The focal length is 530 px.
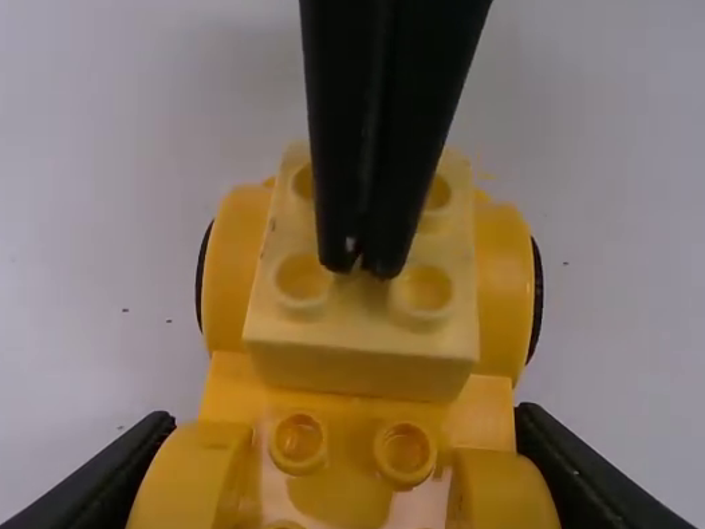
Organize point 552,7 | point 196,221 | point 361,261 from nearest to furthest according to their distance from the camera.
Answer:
point 361,261
point 196,221
point 552,7

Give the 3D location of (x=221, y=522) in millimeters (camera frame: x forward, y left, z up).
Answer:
(69, 17, -34)

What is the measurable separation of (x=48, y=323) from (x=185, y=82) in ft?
0.267

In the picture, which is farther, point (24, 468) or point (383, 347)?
point (24, 468)

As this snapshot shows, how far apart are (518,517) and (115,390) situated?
0.273 feet

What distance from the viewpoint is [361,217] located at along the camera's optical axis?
62mm

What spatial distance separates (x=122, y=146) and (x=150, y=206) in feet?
0.080

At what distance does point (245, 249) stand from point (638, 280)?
90mm

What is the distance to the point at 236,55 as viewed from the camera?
0.162 m

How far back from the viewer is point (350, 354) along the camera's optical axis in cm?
7.3

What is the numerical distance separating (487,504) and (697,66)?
154mm

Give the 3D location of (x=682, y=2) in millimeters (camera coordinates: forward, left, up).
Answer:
(173, -110, 88)

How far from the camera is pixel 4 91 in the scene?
156 millimetres

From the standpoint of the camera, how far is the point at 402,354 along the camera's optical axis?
0.072 meters

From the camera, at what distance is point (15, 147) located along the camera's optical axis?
0.472 feet

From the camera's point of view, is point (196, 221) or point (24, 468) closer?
point (24, 468)

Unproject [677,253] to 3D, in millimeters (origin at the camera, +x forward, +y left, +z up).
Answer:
(125, -77, 3)

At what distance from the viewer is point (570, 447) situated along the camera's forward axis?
7.7 cm

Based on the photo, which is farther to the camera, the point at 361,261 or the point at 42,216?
the point at 42,216

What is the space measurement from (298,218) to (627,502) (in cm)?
5.5

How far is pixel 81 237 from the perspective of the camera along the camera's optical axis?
129 millimetres

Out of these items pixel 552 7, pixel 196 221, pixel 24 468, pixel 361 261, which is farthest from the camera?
pixel 552 7

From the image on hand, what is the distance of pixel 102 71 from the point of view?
0.522 ft
